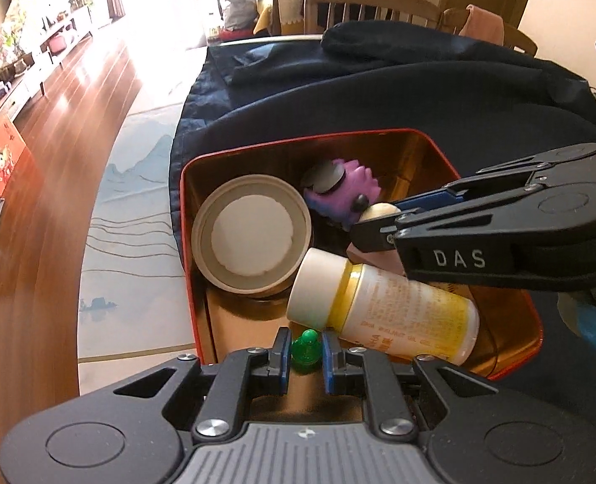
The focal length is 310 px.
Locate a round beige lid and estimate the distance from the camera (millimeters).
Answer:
[252,239], 191 millimeters

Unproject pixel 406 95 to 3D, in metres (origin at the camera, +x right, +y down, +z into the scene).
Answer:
(0.123, -0.171, 0.321)

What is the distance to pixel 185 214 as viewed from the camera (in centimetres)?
17.3

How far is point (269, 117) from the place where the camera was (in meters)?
0.28

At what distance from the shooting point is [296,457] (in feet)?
0.16

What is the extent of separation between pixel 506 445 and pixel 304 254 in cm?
14.9

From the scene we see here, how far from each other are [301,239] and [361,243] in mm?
37

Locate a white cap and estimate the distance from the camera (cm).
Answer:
[317, 288], 16.0 cm

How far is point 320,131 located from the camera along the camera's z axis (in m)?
0.30

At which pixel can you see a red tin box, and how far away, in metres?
[397, 133], 0.219 metres

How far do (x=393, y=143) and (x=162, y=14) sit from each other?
382.0 cm

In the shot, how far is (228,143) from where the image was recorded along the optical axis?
276 millimetres

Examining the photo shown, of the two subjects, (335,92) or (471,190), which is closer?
(471,190)

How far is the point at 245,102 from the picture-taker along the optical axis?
0.34 metres

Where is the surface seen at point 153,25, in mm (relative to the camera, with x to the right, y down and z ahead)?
(-1592, -2414, 2586)

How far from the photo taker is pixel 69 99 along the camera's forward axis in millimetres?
1812

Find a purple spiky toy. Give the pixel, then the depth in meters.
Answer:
(343, 190), 0.196 meters

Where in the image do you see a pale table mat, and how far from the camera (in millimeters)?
(137, 215), 245 millimeters

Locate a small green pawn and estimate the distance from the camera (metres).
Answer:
(306, 348), 0.136 metres

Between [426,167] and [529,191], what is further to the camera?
[426,167]

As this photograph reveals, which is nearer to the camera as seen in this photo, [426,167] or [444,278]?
[444,278]

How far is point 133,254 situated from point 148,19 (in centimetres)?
395.3

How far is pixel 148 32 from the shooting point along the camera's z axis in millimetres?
2516
